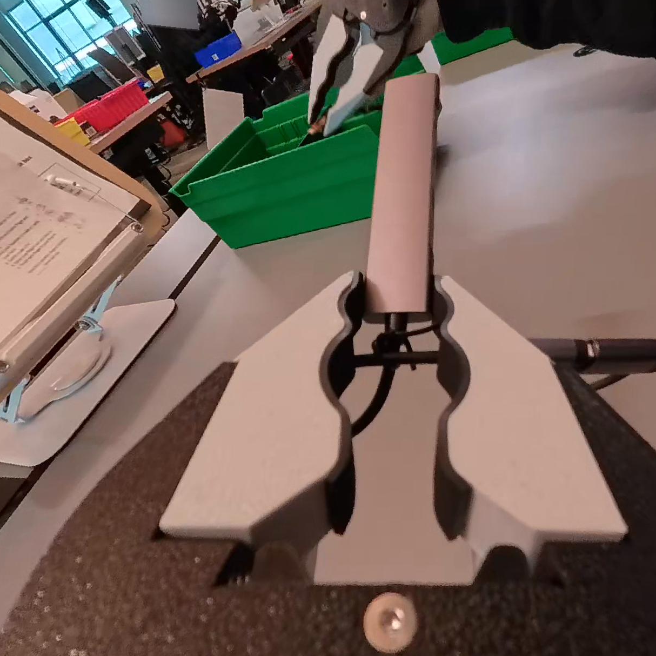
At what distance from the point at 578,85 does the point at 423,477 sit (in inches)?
20.32

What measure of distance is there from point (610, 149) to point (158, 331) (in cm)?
52.2

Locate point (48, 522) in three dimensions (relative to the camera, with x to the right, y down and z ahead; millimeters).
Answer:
(-220, 158, 396)

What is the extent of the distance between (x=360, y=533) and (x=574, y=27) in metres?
0.447

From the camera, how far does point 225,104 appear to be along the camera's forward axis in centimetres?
342.4

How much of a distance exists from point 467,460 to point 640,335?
0.759 ft

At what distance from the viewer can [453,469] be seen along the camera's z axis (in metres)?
0.070

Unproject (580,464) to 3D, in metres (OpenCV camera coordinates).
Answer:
(0.043, 0.023, 0.068)

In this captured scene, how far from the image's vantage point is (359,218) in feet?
1.657

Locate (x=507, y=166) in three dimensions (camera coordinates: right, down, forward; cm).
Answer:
(19.3, -17.1, 43.7)

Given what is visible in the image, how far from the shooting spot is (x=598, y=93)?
1.470 feet

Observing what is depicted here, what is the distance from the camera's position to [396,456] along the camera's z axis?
0.266 metres

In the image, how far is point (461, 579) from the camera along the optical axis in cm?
20.1

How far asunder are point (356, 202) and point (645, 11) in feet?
0.994

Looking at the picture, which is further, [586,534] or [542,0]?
[542,0]

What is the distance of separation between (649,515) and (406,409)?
0.230 m

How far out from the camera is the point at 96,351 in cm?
56.4

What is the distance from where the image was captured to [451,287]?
0.392 feet

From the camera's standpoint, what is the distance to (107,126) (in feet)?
7.096
